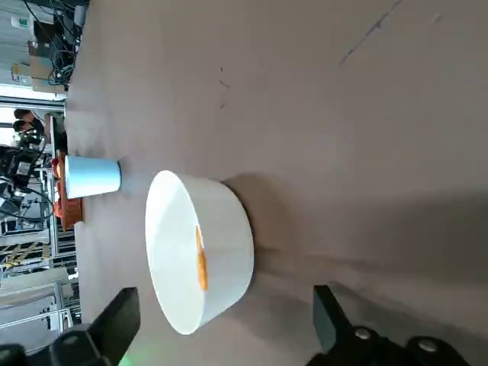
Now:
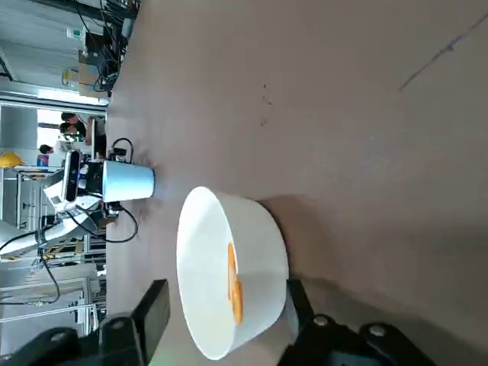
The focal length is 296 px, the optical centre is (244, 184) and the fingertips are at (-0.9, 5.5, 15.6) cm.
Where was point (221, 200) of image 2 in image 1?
[185, 183]
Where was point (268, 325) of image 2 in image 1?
[236, 300]
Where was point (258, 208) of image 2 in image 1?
[223, 188]
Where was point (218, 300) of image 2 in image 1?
[189, 283]
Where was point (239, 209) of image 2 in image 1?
[203, 191]
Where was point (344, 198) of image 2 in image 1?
[299, 171]
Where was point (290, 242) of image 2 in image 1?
[254, 218]
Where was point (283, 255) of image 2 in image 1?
[247, 231]
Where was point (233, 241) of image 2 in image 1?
[199, 223]
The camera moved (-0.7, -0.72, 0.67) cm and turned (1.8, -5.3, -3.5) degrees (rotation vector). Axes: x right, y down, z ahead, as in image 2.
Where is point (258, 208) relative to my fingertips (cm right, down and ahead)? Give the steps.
In image 1: (223, 188)
Lens distortion: small
Without the rotation = (223, 188) rotated by (-1.8, 5.3, 3.5) degrees = (250, 197)
Shift in y = 197 - 208 = -11 px
Pixels from centre = 197 - 184 = 13 px
Depth = (focal length * move down - pixels from centre * move ahead) / shift = (296 * (-0.72) - 13 * 0.67) / (-11) = (-213.12 - 8.71) / (-11) = -221.83 / (-11) = 20.2 cm
Right of the camera = (x - centre x) * depth / focal length = (258 - 244) * 20.2 / 296 = 1.0 cm
Down from the camera = (y - centre y) * depth / focal length = (208 - 184) * 20.2 / 296 = 1.6 cm
From the fingertips = (right, down, depth) - fingertips = (1.0, 1.6, 20.2) - (-0.9, 5.5, 15.6) = (1.9, -3.9, 4.6) cm
Between the fingers? no
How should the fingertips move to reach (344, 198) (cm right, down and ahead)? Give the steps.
In image 1: (299, 171)
Lens distortion: small
Without the rotation = (299, 171) rotated by (-1.8, 5.3, 3.5) degrees = (328, 184)
Shift in x = 328 - 344 = -16 px
Pixels from centre = 328 - 244 = 84 px
Depth = (focal length * move right - pixels from centre * move ahead) / shift = (296 * (-0.7) - 84 * 0.67) / (-16) = (-207.2 - 56.28) / (-16) = -263.48 / (-16) = 16.5 cm
Right of the camera = (x - centre x) * depth / focal length = (344 - 244) * 16.5 / 296 = 5.6 cm
Down from the camera = (y - centre y) * depth / focal length = (198 - 184) * 16.5 / 296 = 0.8 cm
From the fingertips = (right, down, depth) - fingertips = (5.6, 0.8, 16.5) - (-0.9, 5.5, 15.6) = (6.5, -4.7, 0.9) cm
Between the fingers? no
